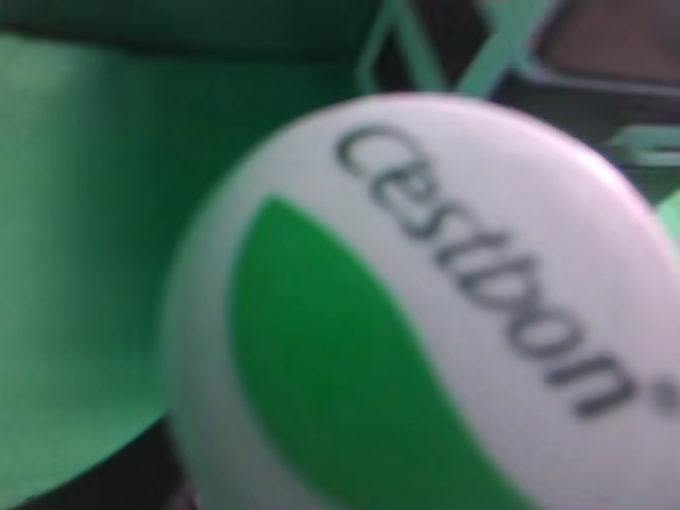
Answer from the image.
### Is pixel (140,312) out past 73 cm from the camera?
No.

### For this image, determine the depth of pixel (133,419). (Unit: centimetres)
30.6

### What's the z-distance of pixel (29,44) from the camera (centimetres)?
41.6

### What is the depth value of pixel (72,232) (centimetres)?
35.3

### is pixel (597,100) behind pixel (116,343) depth-wise
Yes.

### How far from the camera would you say pixel (75,247) is (centimetres)?
34.9

### Could you work out the distance between pixel (116,343) and pixel (75,247) (centimetres)?
7.4

